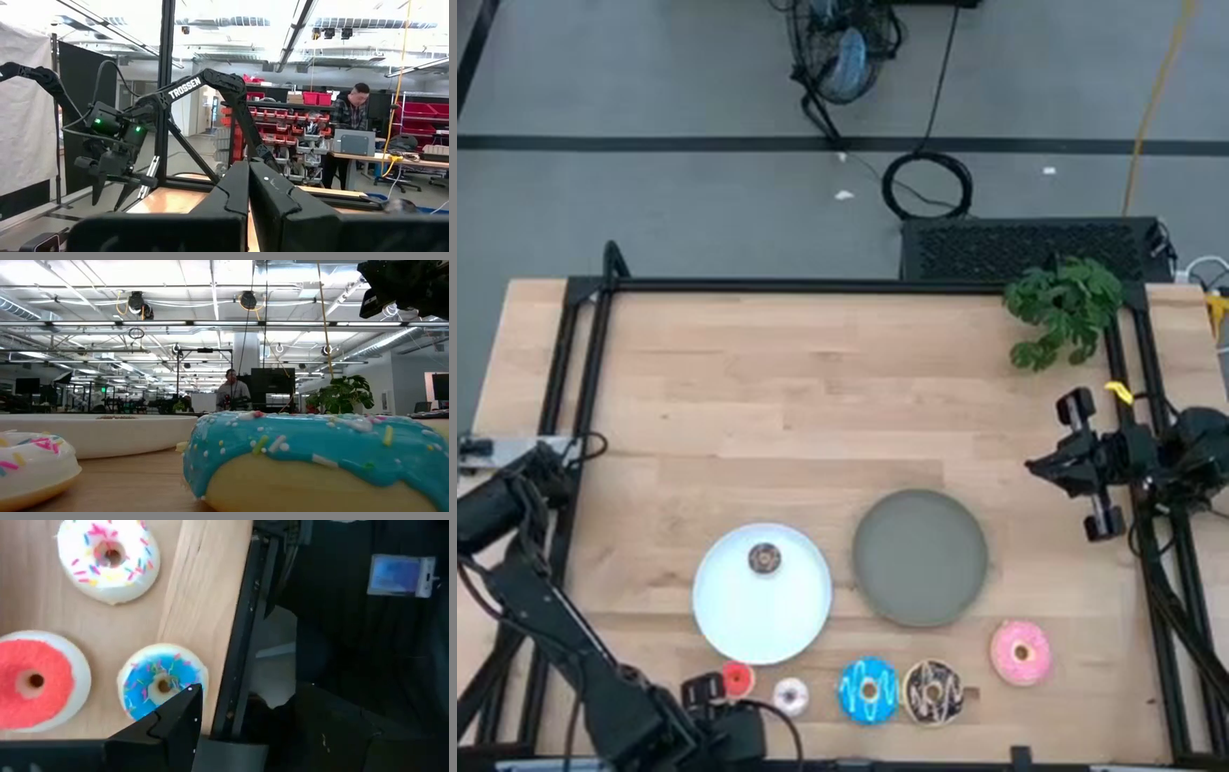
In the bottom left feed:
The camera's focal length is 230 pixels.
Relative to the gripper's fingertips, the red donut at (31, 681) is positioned 0.11 meters to the left, 0.00 meters up and 0.00 meters forward.
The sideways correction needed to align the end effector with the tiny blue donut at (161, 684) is 0.05 meters to the left.
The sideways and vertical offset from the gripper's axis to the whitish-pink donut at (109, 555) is 0.08 meters to the left and 0.06 meters up.
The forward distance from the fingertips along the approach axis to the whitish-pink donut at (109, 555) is 0.04 meters.
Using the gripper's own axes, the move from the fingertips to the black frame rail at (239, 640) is 0.00 meters to the left, 0.01 meters up and 0.06 meters forward.
